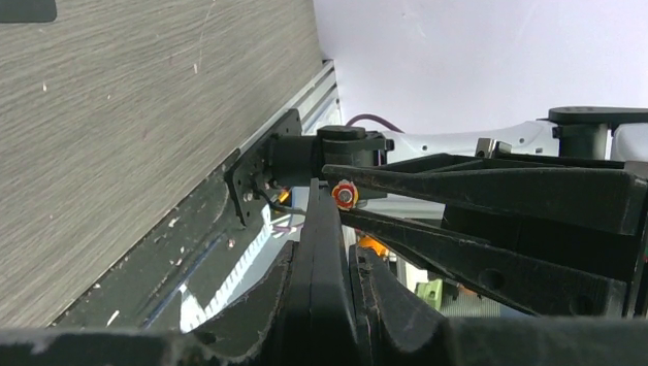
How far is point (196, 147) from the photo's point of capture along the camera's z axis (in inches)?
16.52

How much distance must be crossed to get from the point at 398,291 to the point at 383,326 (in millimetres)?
22

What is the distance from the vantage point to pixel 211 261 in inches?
17.25

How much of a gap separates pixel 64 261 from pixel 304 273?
0.830 feet

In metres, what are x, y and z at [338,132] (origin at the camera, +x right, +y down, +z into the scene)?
(0.017, -0.055, 0.492)

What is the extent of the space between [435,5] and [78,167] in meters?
0.584

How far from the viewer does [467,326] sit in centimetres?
3.3

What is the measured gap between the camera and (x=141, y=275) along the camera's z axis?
353 mm

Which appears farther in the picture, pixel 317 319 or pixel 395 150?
pixel 395 150

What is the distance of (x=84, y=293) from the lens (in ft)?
0.992

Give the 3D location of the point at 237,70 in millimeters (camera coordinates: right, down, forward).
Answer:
(-93, -121, 488)

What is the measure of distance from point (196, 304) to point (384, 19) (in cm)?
53.7

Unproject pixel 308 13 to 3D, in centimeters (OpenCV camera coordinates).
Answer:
(-2.4, -25.8, 68.6)

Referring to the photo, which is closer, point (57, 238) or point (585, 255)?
point (585, 255)

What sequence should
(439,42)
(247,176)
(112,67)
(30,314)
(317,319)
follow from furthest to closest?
1. (439,42)
2. (247,176)
3. (112,67)
4. (30,314)
5. (317,319)

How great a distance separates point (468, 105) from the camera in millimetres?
757

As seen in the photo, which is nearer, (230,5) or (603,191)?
(603,191)

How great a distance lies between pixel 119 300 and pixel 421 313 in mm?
306

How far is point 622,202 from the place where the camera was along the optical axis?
15.0 cm

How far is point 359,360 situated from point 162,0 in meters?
0.374

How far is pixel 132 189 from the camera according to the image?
343 millimetres

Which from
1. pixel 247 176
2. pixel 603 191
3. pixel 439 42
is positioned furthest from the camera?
pixel 439 42

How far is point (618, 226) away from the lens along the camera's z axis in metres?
0.151
